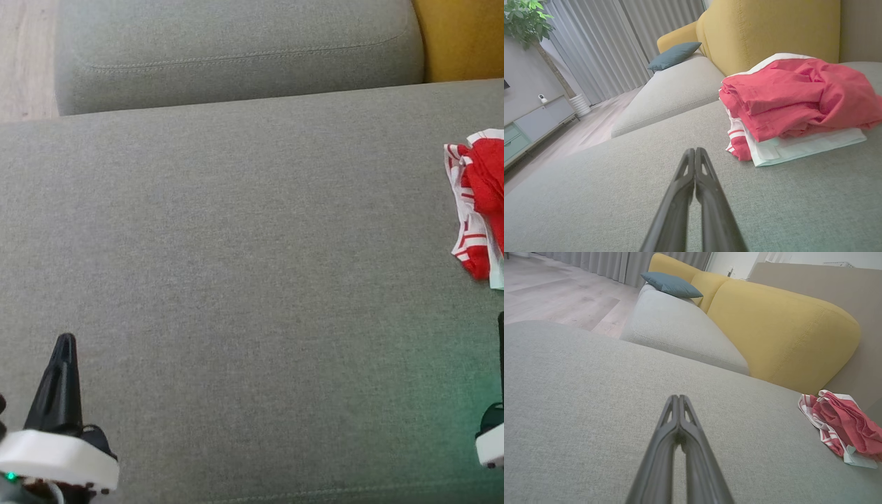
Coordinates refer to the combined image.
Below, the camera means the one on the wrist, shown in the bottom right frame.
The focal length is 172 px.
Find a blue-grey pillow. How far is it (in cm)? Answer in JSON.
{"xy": [671, 284], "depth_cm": 156.6}
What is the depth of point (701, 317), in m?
1.16
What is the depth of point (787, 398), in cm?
49.3
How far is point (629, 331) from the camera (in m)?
0.64
